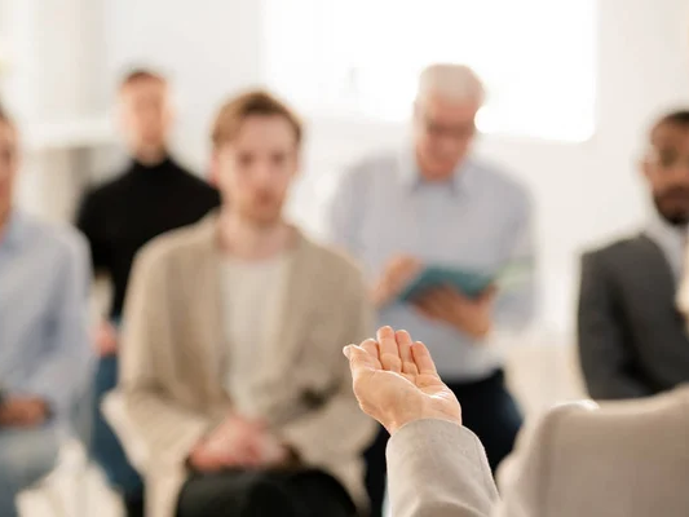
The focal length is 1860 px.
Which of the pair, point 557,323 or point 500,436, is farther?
point 557,323

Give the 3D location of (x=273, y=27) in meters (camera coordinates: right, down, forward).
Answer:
(-0.26, -0.83, 6.66)

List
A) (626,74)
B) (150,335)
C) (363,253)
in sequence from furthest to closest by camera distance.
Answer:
(626,74) > (363,253) > (150,335)

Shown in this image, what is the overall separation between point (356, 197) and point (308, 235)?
18.9 inches

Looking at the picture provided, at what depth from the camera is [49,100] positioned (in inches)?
261

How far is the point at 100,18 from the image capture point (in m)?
6.88

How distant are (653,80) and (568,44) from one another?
0.57 metres

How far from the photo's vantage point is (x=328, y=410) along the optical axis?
3205 mm

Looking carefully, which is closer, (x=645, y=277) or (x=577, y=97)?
(x=645, y=277)

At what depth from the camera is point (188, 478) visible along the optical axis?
3.13 meters

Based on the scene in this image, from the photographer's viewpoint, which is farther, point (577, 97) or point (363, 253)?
point (577, 97)

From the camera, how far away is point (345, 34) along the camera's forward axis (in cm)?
665

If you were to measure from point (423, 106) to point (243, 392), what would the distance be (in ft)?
2.99

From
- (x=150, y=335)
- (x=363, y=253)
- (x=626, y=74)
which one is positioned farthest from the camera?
(x=626, y=74)

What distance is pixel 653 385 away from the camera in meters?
3.31

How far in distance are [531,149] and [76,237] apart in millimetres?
2272

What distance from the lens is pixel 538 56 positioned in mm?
6152

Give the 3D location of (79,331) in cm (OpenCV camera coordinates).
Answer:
(-55, 15, 383)

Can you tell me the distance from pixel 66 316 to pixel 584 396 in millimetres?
1122

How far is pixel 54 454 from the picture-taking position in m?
3.62

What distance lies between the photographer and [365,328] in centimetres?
330

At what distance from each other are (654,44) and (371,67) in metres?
1.38

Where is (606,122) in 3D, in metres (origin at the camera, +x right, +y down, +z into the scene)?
(0.80, -0.42, 5.69)
